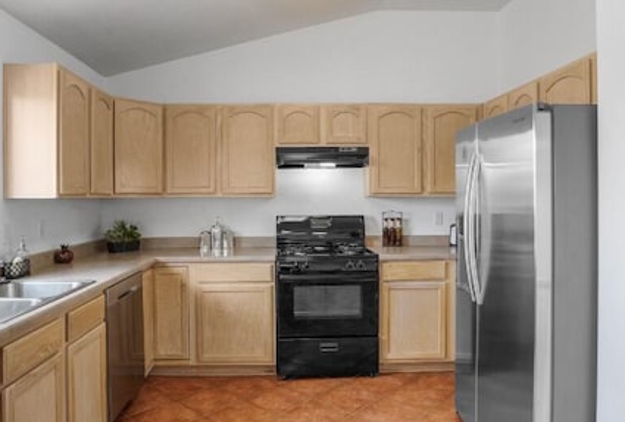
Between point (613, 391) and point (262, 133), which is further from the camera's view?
point (262, 133)

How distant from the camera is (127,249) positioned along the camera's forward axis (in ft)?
11.7

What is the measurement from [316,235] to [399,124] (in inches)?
45.2

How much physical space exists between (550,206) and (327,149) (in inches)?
75.8

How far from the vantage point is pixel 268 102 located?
376cm

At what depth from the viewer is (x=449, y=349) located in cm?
341

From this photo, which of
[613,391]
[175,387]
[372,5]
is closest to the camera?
[613,391]

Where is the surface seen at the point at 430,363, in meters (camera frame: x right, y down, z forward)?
(0.88, 1.15, 3.45)

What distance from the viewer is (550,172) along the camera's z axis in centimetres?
187

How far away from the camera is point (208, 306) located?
3.23m

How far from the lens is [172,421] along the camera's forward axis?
2636 mm

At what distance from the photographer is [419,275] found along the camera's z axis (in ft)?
11.1

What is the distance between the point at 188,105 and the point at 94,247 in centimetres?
139

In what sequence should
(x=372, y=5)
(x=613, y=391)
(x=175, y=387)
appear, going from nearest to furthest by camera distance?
(x=613, y=391), (x=175, y=387), (x=372, y=5)

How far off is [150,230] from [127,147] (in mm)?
831

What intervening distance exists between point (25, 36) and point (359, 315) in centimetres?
288

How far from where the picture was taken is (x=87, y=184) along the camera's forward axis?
2789 millimetres

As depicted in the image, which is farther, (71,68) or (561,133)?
(71,68)

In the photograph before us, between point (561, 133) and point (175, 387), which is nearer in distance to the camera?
point (561, 133)

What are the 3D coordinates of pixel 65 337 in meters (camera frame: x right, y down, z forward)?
(-1.09, 0.55, 1.90)

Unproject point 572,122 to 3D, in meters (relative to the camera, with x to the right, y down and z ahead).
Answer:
(1.06, -0.37, 1.89)

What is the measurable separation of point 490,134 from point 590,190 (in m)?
0.49

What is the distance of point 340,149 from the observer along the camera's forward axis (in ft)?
11.6
